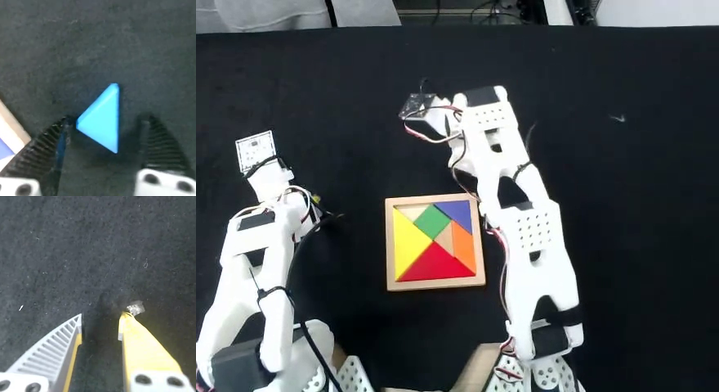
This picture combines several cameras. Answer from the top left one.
does the light blue triangle near x=101, y=116 exceed 7.2 centimetres in distance from the camera
Yes or no? yes
How far is the light blue triangle near x=101, y=116 away from the spot at x=65, y=32 in cm? Tell me briefly. Looks like 5.1 centimetres.
The spot at x=180, y=49 is it farther from camera than the spot at x=131, y=132? Yes or no? no
The spot at x=82, y=63 and the spot at x=185, y=133: which one is nearer to the camera? Answer in a sentence. The spot at x=82, y=63 is closest.
